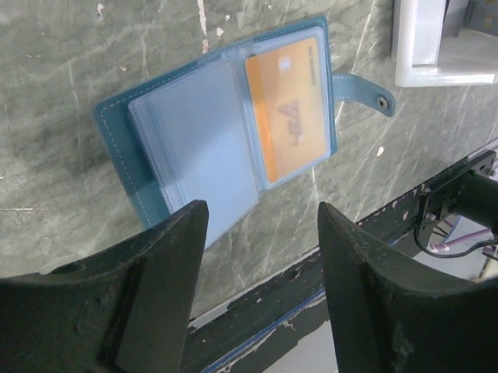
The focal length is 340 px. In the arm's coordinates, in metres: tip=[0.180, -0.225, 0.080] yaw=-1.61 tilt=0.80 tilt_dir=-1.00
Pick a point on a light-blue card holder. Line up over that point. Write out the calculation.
Light-blue card holder: at (216, 131)
Where the gripper would land: (211, 166)
Error right in the picture: about 0.005 m
Error up in the picture: about 0.020 m
Picture right, in the arm's axes = (cos(yaw), sin(yaw)) = (cos(-1.61), sin(-1.61)) = (-0.039, -0.999)
Picture up, in the arm's axes = (-sin(yaw), cos(yaw)) = (0.999, -0.039)
Move = error right * picture right + error up * picture up = 0.005 * (-0.039, -0.999) + 0.020 * (0.999, -0.039) = (0.020, -0.006) m
New position = tip + move = (0.180, -0.225) + (0.020, -0.006) = (0.200, -0.231) m
Length of the move = sqrt(0.020^2 + (-0.006)^2) = 0.021 m
Already lined up (within 0.02 m)? 0.021 >= 0.02, so no
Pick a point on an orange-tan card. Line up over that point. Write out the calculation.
Orange-tan card: at (289, 105)
Where the gripper would land: (211, 166)
Error right in the picture: about 0.061 m
Error up in the picture: about 0.023 m
Picture right, in the arm's axes = (cos(yaw), sin(yaw)) = (cos(-1.61), sin(-1.61)) = (-0.039, -0.999)
Picture up, in the arm's axes = (-sin(yaw), cos(yaw)) = (0.999, -0.039)
Move = error right * picture right + error up * picture up = 0.061 * (-0.039, -0.999) + 0.023 * (0.999, -0.039) = (0.021, -0.062) m
New position = tip + move = (0.180, -0.225) + (0.021, -0.062) = (0.201, -0.287) m
Length of the move = sqrt(0.021^2 + (-0.062)^2) = 0.065 m
Already lined up (within 0.02 m)? 0.065 >= 0.02, so no
